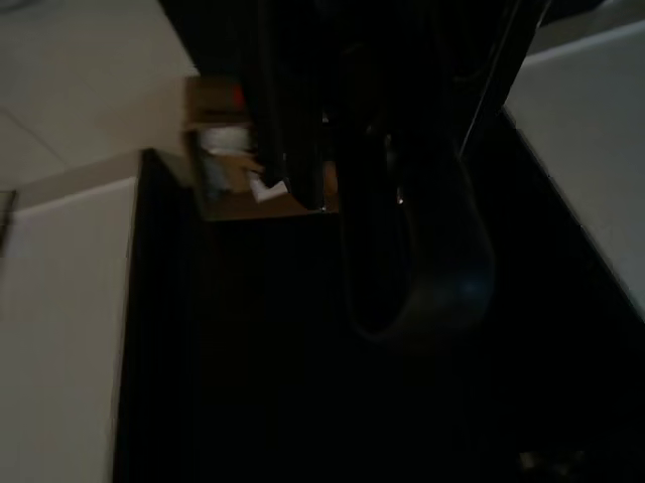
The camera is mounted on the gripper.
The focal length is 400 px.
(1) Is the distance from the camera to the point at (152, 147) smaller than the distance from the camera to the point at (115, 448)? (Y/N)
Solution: N
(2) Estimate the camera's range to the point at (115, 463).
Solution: about 587 mm
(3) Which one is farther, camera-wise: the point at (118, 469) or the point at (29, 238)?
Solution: the point at (29, 238)
